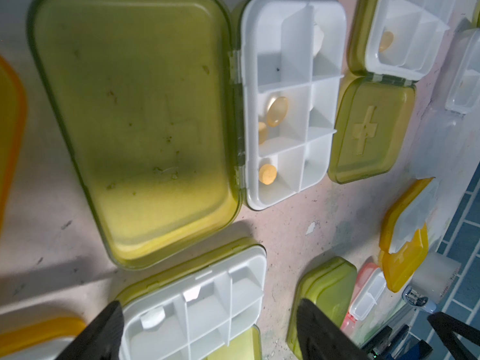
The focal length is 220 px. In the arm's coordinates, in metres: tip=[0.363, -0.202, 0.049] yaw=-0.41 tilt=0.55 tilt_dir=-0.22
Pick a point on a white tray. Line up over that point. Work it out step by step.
White tray: pixel (284, 20)
Spot straight below the gripper: (178, 255)
Offset right in the picture ≈ 0.050 m
Offset up in the picture ≈ 0.108 m
Picture right, in the arm's axes = (cos(yaw), sin(yaw)) = (cos(-0.41), sin(-0.41)) = (0.917, -0.399)
Picture up, in the arm's axes = (-sin(yaw), cos(yaw)) = (0.399, 0.917)
Move = offset right × picture right + offset up × picture up = 0.050 × (0.917, -0.399) + 0.108 × (0.399, 0.917) = (0.089, 0.079) m
Goal = tip + move = (0.363, -0.202) + (0.089, 0.079) = (0.452, -0.123) m
Distance to move = √(0.089² + 0.079²) = 0.119 m
Already lined up (within 0.02 m)? 0.119 ≥ 0.02, so no
